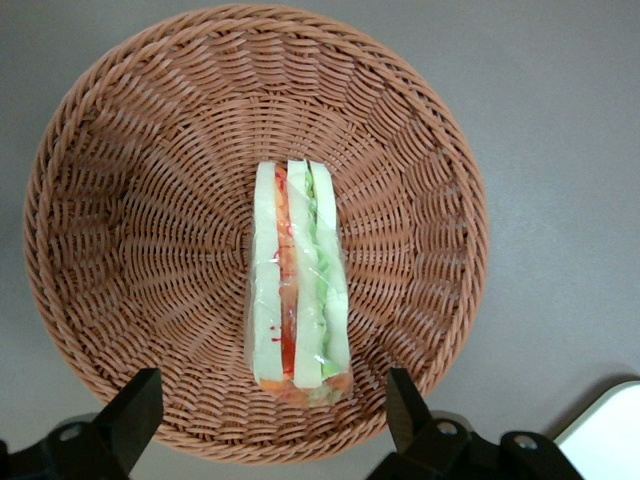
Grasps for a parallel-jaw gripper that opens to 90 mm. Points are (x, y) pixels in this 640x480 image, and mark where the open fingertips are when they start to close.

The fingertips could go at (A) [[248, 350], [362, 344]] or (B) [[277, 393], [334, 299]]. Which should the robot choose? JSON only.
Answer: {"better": "A", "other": "slips"}

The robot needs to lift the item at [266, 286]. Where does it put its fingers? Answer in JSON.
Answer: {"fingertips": [[238, 312], [361, 279]]}

